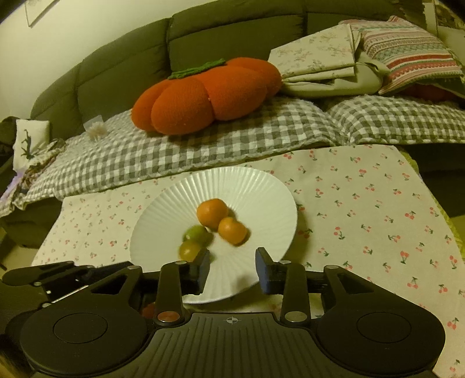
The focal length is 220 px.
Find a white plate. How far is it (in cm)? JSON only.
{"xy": [260, 201], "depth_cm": 28.0}
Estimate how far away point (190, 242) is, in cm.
24.0
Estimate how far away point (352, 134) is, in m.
0.352
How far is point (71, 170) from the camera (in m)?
0.482
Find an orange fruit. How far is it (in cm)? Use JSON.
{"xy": [212, 210], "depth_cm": 26.9}
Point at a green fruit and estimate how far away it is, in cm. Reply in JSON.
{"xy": [197, 233], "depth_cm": 26.1}
